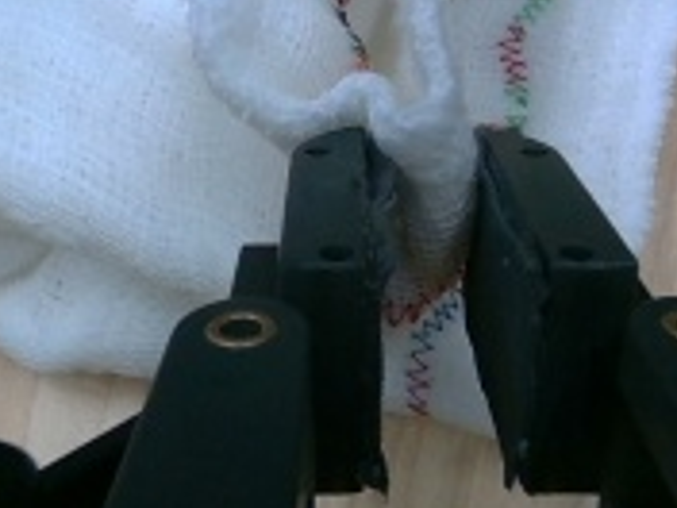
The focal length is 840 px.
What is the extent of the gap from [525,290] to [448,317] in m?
0.034

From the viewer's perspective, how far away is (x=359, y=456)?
0.269 ft

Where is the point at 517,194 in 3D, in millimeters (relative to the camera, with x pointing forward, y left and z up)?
(88, -19, 6)

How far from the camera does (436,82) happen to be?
96mm

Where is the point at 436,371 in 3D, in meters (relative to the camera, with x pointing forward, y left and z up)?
(0.114, -0.013, -0.016)

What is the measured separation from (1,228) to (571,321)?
91 mm

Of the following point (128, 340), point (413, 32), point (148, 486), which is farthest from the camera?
point (128, 340)

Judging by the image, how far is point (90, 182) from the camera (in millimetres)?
121

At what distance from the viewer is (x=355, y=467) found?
8.2 centimetres

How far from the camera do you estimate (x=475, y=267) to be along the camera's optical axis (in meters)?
0.099

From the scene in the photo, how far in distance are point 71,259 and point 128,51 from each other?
0.033m

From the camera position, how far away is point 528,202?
3.39 inches

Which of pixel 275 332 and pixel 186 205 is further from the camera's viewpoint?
pixel 186 205

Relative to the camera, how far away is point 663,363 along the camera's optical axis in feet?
0.224

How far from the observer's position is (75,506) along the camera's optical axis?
0.221ft

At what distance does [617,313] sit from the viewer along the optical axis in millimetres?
76

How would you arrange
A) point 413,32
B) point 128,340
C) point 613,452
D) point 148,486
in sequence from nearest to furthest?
point 148,486 → point 613,452 → point 413,32 → point 128,340

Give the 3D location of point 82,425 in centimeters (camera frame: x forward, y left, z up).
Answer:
(14.3, 4.3, -2.9)

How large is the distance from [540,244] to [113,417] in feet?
0.294

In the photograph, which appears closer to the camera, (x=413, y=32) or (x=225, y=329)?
(x=225, y=329)

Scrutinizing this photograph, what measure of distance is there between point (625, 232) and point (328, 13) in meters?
0.063

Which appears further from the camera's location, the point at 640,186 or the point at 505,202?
the point at 640,186
